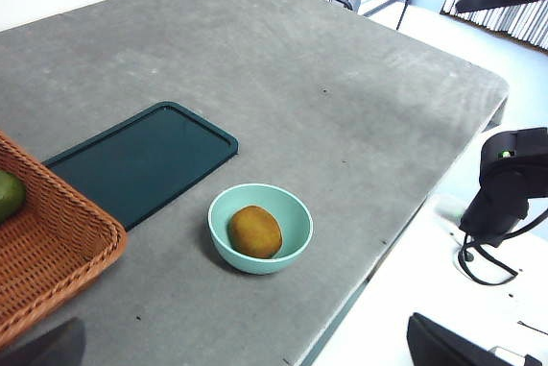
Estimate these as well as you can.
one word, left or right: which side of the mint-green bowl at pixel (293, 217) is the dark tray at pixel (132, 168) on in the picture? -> Left
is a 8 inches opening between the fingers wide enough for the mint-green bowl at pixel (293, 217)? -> Yep
